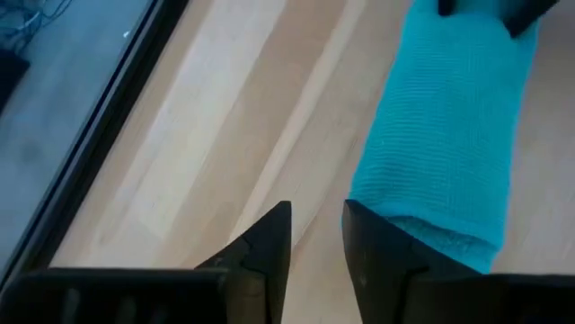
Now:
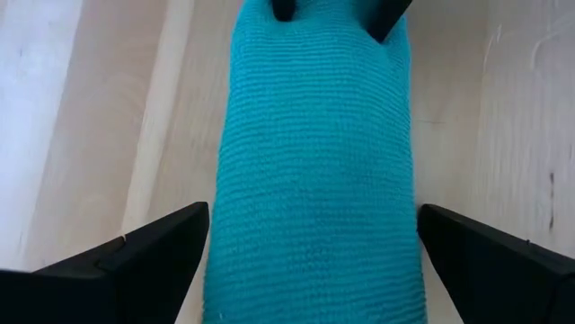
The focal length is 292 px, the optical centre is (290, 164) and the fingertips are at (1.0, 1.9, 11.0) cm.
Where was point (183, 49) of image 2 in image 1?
[344, 46]
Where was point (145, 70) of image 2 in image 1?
[310, 62]
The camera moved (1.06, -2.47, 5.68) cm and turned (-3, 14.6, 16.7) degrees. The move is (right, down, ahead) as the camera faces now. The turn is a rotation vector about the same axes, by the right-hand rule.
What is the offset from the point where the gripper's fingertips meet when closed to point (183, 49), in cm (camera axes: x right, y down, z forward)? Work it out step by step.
Match in image 1: (344, 46)
Lens distortion: small
Corrected for the turn = (344, 46) rotated by (3, -14.6, -16.7) degrees = (231, 28)
Shift in x = 231 - 183 = 48 px
Pixels from centre = 231 - 290 = -59 px
Depth = (focal length * move right - pixels from centre * move ahead) / shift = (292 * 1.06 - (-59) * 5.68) / 48 = (309.52 - (-335.12)) / 48 = 644.64 / 48 = 13.4 cm
Right of the camera = (x - centre x) * depth / focal length = (183 - 290) * 13.4 / 292 = -4.9 cm
Down from the camera = (y - centre y) * depth / focal length = (49 - 164) * 13.4 / 292 = -5.3 cm
Offset = (right, down, depth) - fingertips = (-4.9, -5.3, 13.4) - (1.0, 1.9, 11.0) = (-5.9, -7.2, 2.4) cm
Would the fingertips close on that exact spot? no
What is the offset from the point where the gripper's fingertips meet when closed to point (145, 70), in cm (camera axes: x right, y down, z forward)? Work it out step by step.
Match in image 1: (310, 62)
Lens distortion: small
Corrected for the turn = (310, 62) rotated by (3, -14.6, -16.7) degrees = (201, 51)
Shift in x = 201 - 145 = 56 px
Pixels from centre = 201 - 290 = -89 px
Depth = (focal length * move right - pixels from centre * move ahead) / shift = (292 * 1.06 - (-89) * 5.68) / 56 = (309.52 - (-505.52)) / 56 = 815.04 / 56 = 14.6 cm
Right of the camera = (x - centre x) * depth / focal length = (145 - 290) * 14.6 / 292 = -7.2 cm
Down from the camera = (y - centre y) * depth / focal length = (70 - 164) * 14.6 / 292 = -4.7 cm
Offset = (right, down, depth) - fingertips = (-7.2, -4.7, 14.6) - (1.0, 1.9, 11.0) = (-8.2, -6.6, 3.6) cm
Would the fingertips close on that exact spot? no
